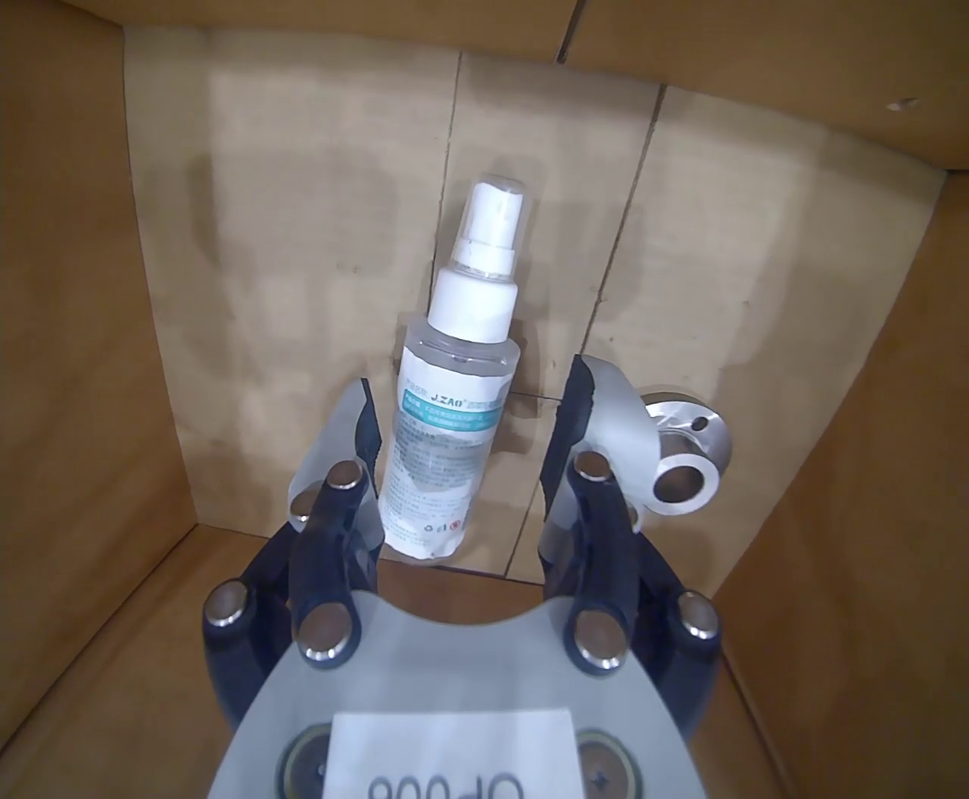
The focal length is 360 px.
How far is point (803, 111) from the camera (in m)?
0.10
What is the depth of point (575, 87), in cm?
10.3
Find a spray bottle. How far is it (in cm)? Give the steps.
Location: (459, 362)
Opposite edges: (401, 357), (511, 377)
Span in pixels = √((511 − 401)² + (377 − 357)²) = 112 px
Real span ≈ 3.5 cm
Depth = focal length × real span ÷ span in pixels = 360 × 3.5 ÷ 112 = 11.2 cm
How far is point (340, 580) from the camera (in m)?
0.07
